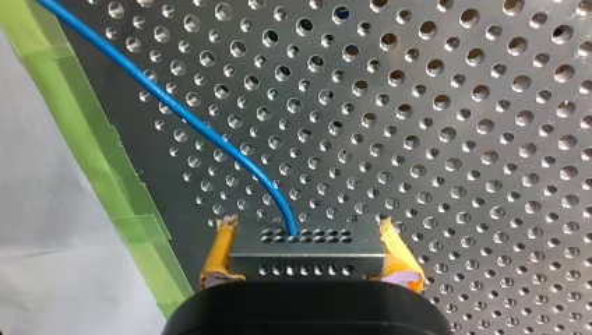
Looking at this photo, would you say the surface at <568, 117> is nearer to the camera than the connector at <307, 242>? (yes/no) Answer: no
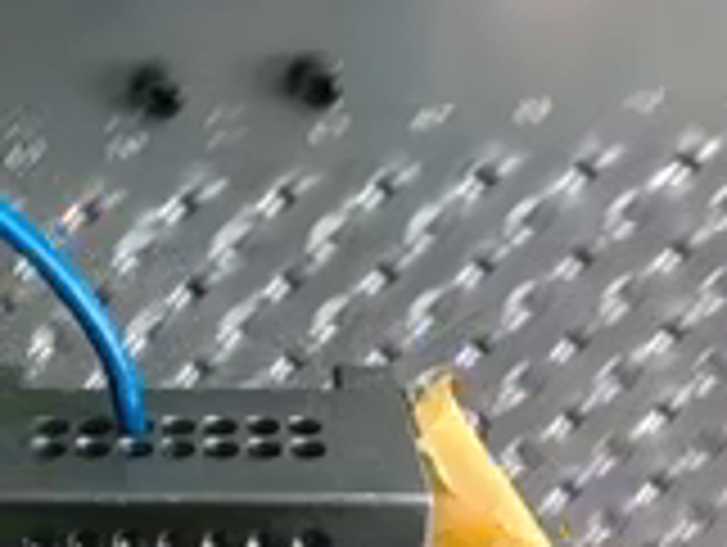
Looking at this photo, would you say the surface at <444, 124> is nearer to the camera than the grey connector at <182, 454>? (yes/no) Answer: no
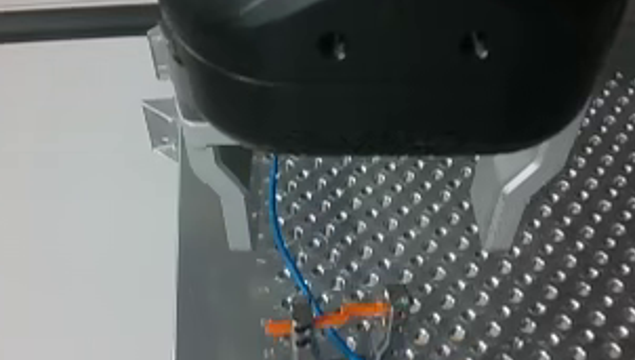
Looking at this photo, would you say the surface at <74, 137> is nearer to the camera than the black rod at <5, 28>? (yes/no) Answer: yes
